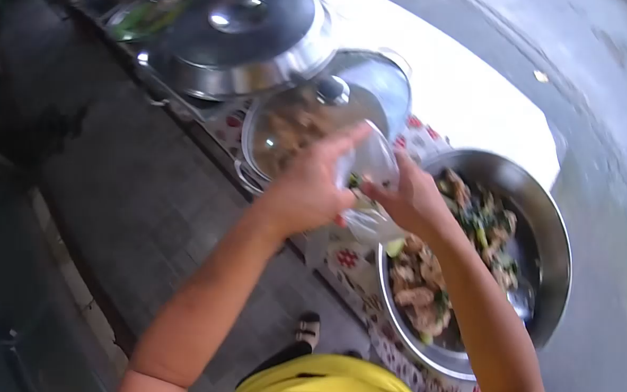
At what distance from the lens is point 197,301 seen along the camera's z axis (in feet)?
0.88

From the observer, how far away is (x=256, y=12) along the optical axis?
21.89 inches

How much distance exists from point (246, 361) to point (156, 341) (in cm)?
108.4

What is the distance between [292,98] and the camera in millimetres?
572

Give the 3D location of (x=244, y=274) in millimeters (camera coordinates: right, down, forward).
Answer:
(-61, 70, 279)

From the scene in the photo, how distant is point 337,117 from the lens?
55.0 centimetres

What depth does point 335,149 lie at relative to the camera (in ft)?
1.00

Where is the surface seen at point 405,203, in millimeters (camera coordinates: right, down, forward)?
(99, 7, 342)

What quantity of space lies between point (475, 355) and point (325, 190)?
9.21 inches

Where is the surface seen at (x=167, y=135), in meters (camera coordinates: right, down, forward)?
(-0.768, -0.338, 1.608)

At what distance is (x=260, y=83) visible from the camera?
0.61 metres

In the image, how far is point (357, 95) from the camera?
0.55 metres

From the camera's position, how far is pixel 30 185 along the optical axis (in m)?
1.32

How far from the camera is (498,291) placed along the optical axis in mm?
283
